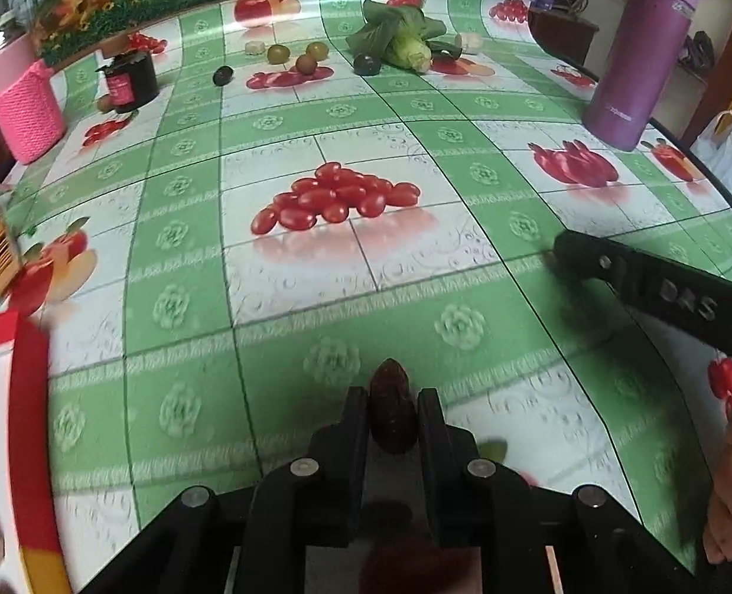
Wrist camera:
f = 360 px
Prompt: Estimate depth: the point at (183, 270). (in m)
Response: Roughly 0.169 metres from the viewpoint.

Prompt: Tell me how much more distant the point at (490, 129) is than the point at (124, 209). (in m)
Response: Around 0.059 metres, I think.

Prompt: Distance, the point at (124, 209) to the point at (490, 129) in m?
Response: Around 0.277 metres, point to point.

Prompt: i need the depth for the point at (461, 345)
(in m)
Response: The point at (461, 345) sits about 0.150 metres away.

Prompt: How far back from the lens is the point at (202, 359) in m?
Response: Approximately 0.143 metres.

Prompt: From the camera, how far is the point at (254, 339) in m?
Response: It's roughly 0.150 metres from the lens.

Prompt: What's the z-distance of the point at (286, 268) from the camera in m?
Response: Approximately 0.171 metres.

